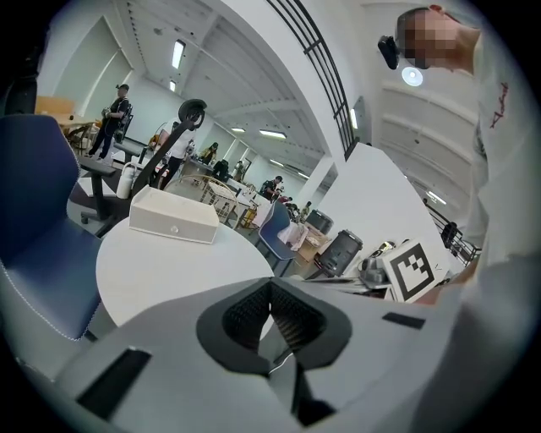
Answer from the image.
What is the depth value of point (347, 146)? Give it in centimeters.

325.8

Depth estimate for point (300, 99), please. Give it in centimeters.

152.9

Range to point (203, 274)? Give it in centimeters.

27.5

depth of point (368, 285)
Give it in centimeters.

12.9

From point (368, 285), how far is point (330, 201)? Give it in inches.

147.2

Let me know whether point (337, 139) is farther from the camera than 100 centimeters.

Yep

